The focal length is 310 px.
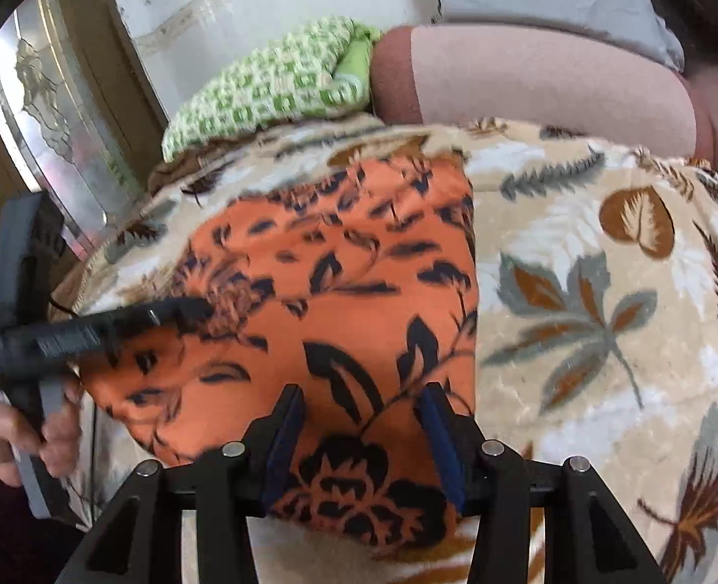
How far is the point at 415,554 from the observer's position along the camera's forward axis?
0.104 m

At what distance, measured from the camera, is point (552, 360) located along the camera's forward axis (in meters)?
0.162

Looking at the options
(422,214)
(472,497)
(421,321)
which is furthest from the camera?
(422,214)

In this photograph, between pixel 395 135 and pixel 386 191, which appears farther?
pixel 395 135

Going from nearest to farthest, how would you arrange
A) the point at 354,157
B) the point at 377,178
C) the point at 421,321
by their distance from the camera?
the point at 421,321, the point at 377,178, the point at 354,157

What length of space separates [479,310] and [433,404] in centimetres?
12.3

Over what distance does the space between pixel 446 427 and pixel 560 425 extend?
102mm

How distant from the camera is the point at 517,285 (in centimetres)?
21.1

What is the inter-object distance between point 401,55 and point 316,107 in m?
0.208

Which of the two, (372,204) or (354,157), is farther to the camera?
(354,157)

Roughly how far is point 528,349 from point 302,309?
0.143 m

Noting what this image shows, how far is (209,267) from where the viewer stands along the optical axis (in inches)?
8.11

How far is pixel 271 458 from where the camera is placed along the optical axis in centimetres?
7.4

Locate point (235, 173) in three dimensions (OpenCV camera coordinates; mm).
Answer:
(-215, -210, 473)

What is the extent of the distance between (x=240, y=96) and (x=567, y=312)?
0.642 m

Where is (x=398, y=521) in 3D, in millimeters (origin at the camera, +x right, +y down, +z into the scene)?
(16, 91, 96)

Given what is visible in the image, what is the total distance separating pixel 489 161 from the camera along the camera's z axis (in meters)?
0.340

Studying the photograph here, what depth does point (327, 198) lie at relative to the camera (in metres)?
0.226

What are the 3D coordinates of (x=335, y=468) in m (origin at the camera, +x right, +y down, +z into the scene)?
(-0.010, 0.072, 0.110)

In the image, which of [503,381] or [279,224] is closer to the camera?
[503,381]

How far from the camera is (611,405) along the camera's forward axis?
4.94 inches

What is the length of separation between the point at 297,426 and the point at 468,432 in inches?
2.34

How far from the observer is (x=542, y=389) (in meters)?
0.151
